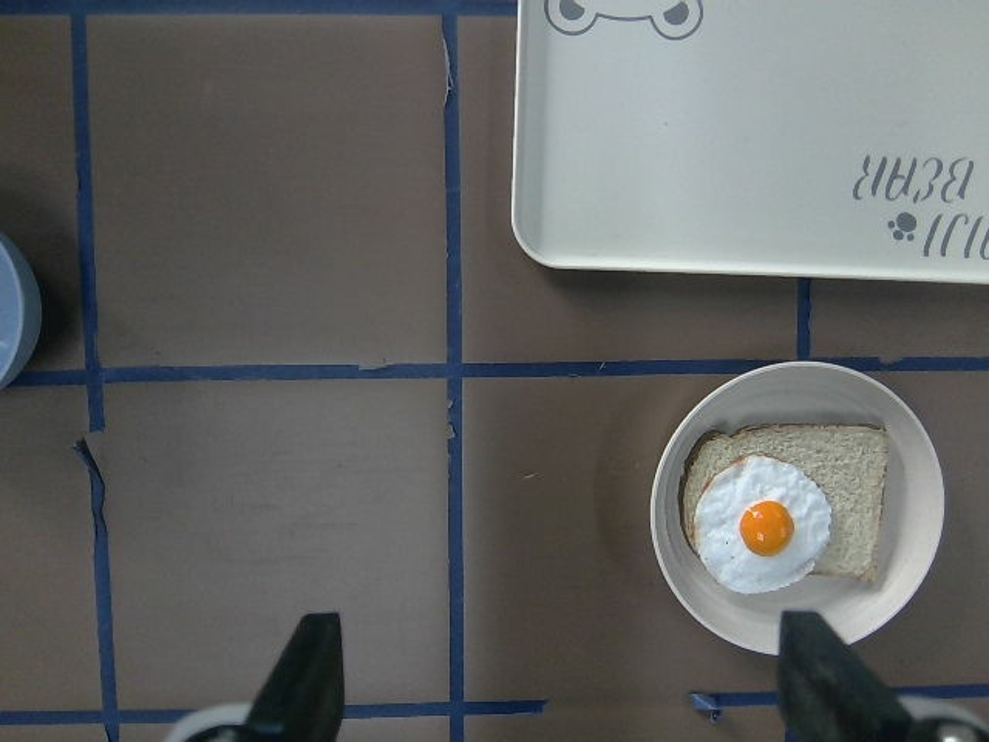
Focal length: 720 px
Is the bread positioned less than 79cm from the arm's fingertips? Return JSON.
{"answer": true}
